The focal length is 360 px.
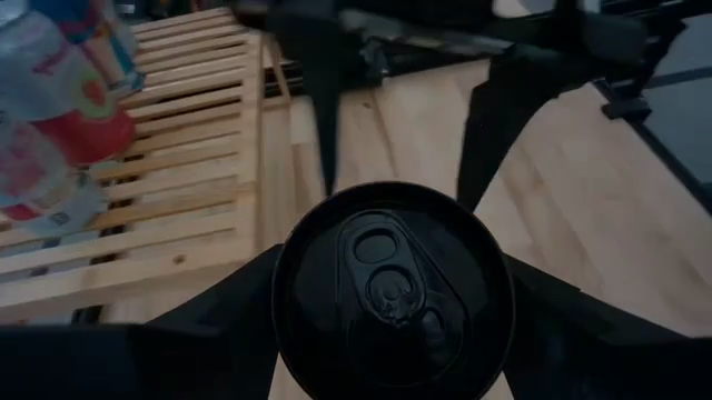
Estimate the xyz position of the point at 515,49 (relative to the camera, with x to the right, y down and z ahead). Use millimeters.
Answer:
(70, -69, 160)

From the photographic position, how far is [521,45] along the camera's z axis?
161mm

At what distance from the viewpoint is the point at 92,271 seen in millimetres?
263

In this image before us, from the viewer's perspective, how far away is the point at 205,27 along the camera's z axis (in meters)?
0.461

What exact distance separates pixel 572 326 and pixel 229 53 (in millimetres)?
444

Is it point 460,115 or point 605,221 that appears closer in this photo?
point 605,221

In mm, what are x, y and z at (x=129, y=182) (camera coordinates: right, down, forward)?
(-200, -18, 313)

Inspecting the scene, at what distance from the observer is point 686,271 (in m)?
0.372

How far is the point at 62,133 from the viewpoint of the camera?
0.294 metres

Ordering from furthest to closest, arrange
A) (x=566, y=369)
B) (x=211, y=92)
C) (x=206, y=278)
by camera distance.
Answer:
1. (x=211, y=92)
2. (x=206, y=278)
3. (x=566, y=369)

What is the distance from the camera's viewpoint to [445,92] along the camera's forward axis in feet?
1.911

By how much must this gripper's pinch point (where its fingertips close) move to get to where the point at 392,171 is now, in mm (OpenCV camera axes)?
(37, -63, 391)

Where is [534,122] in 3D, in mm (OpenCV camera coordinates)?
(256, -117, 521)

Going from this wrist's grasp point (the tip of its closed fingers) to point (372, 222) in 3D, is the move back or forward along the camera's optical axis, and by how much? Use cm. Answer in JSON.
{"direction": "back", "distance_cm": 2.0}

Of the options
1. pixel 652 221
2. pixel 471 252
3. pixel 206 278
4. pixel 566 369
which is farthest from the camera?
pixel 652 221

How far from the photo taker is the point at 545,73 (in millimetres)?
152

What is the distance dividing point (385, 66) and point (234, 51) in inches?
10.66

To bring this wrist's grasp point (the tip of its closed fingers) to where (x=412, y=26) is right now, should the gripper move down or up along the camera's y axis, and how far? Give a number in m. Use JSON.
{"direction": "up", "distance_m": 0.098}

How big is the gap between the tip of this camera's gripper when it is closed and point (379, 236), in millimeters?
24

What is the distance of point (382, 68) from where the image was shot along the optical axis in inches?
23.73

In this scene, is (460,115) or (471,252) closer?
(471,252)

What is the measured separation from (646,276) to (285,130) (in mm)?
506

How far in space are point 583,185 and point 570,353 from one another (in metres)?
0.458

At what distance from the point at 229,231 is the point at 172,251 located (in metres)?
0.043

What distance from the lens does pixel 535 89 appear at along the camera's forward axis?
15.7cm

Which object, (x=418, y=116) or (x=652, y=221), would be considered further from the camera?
(x=418, y=116)

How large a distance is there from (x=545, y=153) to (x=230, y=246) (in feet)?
1.392
